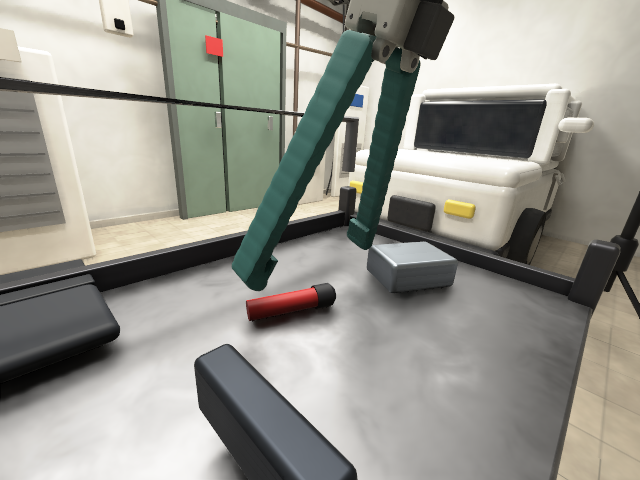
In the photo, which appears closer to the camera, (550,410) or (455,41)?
(550,410)

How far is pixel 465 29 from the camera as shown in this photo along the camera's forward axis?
4.090 m

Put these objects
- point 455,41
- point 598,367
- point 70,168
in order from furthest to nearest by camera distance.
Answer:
point 455,41 > point 70,168 > point 598,367

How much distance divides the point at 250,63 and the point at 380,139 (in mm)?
4082

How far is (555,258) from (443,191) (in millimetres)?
1756

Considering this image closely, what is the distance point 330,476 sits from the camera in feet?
0.467

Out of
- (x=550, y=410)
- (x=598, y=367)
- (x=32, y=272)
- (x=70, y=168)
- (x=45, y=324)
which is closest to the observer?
(x=550, y=410)

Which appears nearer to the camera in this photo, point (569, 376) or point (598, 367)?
point (569, 376)

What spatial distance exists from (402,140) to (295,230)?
495.1 cm

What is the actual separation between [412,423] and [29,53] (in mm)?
2999

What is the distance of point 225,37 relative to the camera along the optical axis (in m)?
3.450

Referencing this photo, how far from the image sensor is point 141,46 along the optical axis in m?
3.209

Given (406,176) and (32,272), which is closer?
(32,272)

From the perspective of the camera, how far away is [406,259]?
45.9 centimetres

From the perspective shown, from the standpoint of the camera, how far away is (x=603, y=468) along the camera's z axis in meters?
1.137

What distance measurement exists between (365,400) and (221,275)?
0.303 metres

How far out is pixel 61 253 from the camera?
7.886 ft

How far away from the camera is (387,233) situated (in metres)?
0.694

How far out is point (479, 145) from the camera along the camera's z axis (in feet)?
10.092

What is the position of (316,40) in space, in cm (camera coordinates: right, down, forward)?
(-5.6, -320.4, 477.7)

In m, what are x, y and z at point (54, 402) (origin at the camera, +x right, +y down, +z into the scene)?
(-0.226, 0.138, 0.253)

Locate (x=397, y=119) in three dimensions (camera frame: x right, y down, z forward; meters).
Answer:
(0.091, -0.142, 0.350)

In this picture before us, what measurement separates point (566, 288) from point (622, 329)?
2.316 metres
